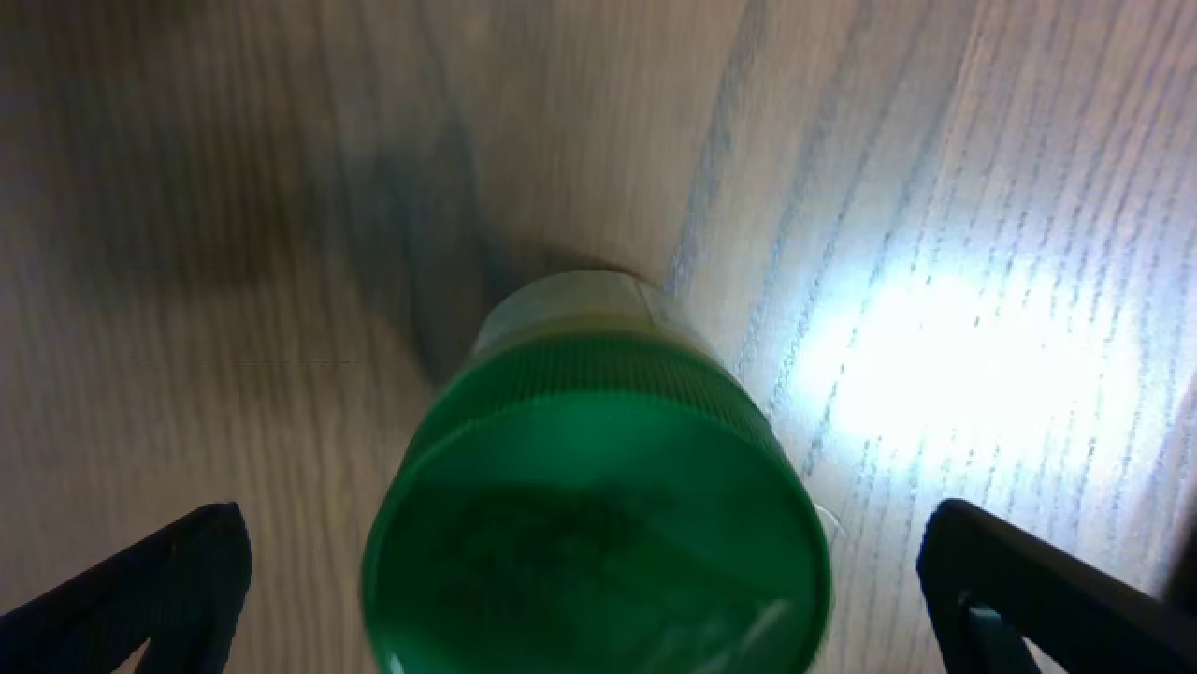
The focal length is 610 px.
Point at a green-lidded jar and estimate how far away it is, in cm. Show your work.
Position in the image: (595, 542)
Endpoints: (399, 472), (793, 472)
Size in pixels = 793 − 399 = 394 px
Actual size ≈ 5.0 cm
Distance = focal length × actual size / size in pixels = 610 × 5.0 / 394 = 7.7 cm
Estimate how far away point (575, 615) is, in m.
0.082
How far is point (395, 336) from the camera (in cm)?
15.9
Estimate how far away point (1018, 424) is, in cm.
16.8
